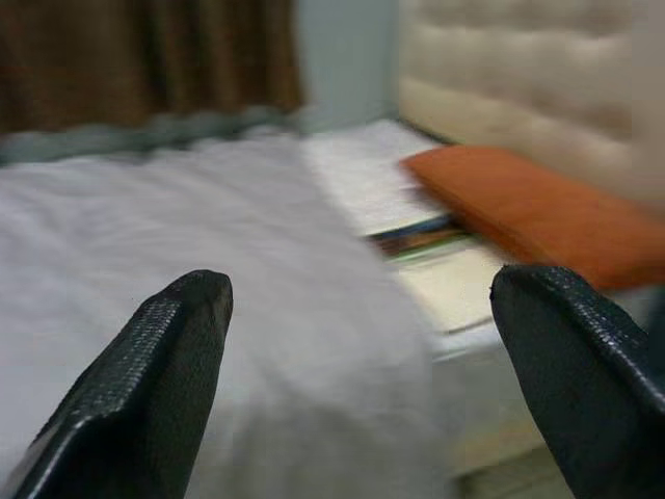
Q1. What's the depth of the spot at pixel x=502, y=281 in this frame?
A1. That's 9.7 cm.

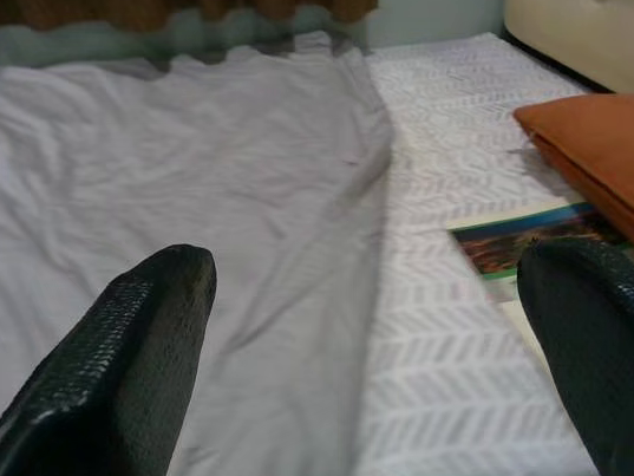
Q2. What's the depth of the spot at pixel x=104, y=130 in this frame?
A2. That's 77.1 cm.

